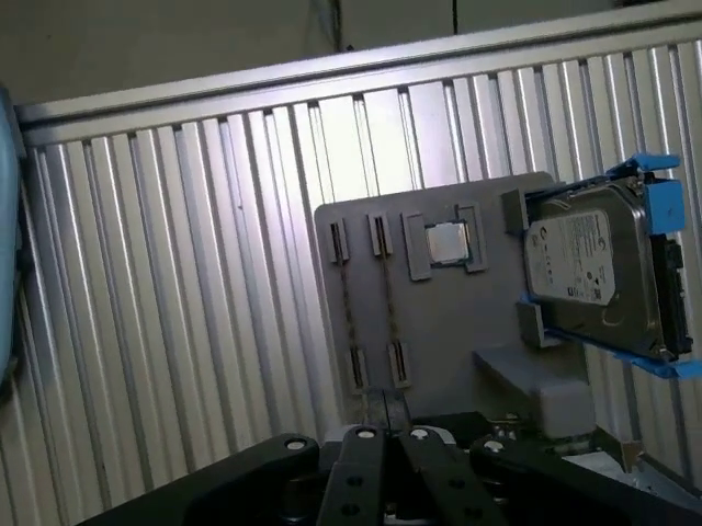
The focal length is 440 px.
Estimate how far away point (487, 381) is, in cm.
37.2
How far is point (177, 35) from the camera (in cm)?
91.2
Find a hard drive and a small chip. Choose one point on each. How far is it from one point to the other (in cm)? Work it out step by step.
Hard drive: pixel (603, 263), depth ≈ 25.8 cm
Small chip: pixel (446, 238), depth ≈ 36.0 cm
Gap across the image ≈ 7.5 cm
Depth gap = 36.0 - 25.8 = 10.2 cm
Straight-line distance = sqrt(gap across the image^2 + depth gap^2) = sqrt(7.5^2 + 10.2^2) = 12.7 cm
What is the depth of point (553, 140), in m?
0.37
